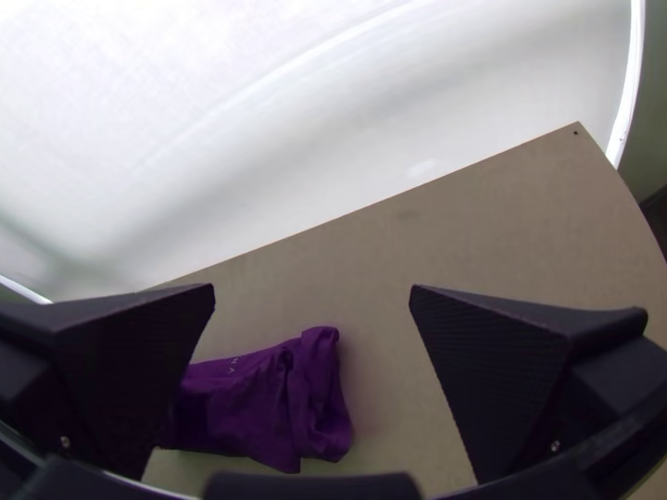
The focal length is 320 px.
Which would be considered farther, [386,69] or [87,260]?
[87,260]

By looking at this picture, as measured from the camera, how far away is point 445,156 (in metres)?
0.517

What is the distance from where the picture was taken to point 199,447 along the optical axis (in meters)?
0.393

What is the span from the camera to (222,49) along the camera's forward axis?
0.312 m

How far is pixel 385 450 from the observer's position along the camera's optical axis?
312mm

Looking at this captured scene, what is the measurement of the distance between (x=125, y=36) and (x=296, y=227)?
0.472 meters

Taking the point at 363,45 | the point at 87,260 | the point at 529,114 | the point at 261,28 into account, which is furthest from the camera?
the point at 87,260

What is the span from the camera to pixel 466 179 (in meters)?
0.410

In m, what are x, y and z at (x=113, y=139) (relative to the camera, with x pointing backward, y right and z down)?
(-0.387, -0.342, -0.164)

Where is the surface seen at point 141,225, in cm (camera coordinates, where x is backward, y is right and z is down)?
(-57.2, -39.6, -4.2)

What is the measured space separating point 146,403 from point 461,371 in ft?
0.273

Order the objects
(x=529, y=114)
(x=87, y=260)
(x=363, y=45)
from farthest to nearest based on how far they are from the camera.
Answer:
1. (x=87, y=260)
2. (x=529, y=114)
3. (x=363, y=45)

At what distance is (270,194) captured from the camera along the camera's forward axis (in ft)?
1.816

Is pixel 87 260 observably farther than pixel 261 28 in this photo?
Yes

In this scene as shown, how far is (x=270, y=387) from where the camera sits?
36.8 centimetres

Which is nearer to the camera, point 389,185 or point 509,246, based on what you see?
point 509,246

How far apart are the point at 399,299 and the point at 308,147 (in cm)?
26.4

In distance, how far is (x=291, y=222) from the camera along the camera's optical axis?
2.061 ft

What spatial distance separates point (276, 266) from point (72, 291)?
83.1 cm

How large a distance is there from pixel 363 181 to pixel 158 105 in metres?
0.360

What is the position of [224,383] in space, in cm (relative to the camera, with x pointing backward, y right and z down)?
(-41.3, -15.2, 19.8)

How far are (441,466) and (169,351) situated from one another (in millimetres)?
334

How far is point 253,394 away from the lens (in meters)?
0.379
